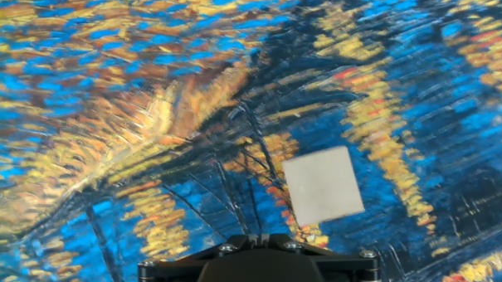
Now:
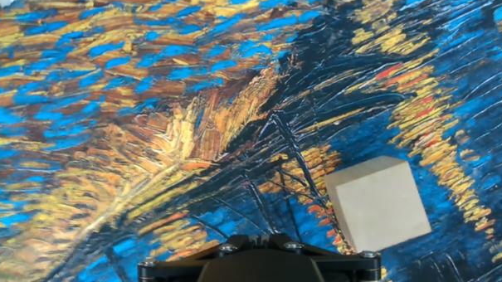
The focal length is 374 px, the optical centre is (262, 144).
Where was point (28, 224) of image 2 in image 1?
[23, 178]
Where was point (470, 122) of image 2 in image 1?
[417, 124]
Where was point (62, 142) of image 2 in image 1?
[59, 109]
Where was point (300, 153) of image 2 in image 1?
[263, 138]
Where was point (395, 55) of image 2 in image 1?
[351, 59]
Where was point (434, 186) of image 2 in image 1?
[380, 179]
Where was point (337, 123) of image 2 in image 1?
[298, 115]
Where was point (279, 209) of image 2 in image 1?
[240, 186]
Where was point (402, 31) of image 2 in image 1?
[358, 39]
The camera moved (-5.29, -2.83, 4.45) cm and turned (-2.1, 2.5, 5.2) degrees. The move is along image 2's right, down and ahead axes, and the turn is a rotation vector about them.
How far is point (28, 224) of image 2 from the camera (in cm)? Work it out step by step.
In image 1: (23, 178)
Lens distortion: small
Corrected for the turn = (23, 178) rotated by (2.1, -2.5, -5.2) degrees = (4, 188)
Shift in y = 188 - 224 = -36 px
Pixels from centre = 188 - 144 = 44 px
Depth = (focal length * move down - pixels from centre * move ahead) / shift = (374 * (-2.83) - 44 * 4.45) / (-36) = (-1058.42 - 195.8) / (-36) = -1254.22 / (-36) = 34.8 cm
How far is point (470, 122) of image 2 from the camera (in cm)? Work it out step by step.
In image 1: (417, 124)
Lens distortion: small
Corrected for the turn = (417, 124) rotated by (2.1, -2.5, -5.2) degrees = (396, 98)
Shift in x = 396 - 470 = -74 px
Pixels from centre = 396 - 262 = 134 px
Depth = (focal length * move right - pixels from centre * move ahead) / shift = (374 * (-5.29) - 134 * 4.45) / (-74) = (-1978.46 - 596.3) / (-74) = -2574.76 / (-74) = 34.8 cm
